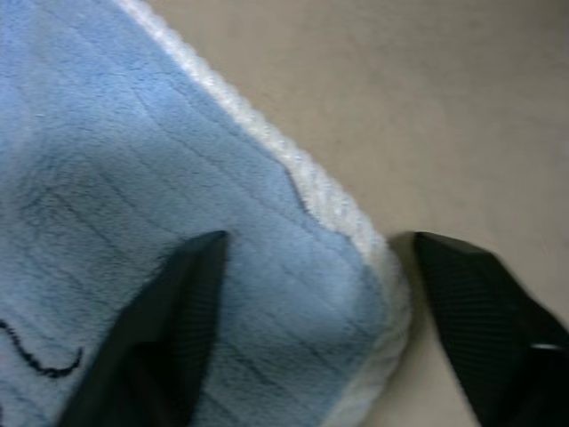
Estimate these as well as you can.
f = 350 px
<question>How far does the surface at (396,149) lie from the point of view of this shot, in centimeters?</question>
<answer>10.8</answer>
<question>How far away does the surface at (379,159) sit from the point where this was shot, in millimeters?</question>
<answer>107</answer>
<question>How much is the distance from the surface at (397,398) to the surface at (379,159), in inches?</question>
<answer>2.7</answer>
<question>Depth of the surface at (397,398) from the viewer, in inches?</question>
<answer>3.6</answer>
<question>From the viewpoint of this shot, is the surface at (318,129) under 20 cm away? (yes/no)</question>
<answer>Yes</answer>
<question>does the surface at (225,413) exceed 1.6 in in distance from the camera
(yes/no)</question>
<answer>Yes</answer>
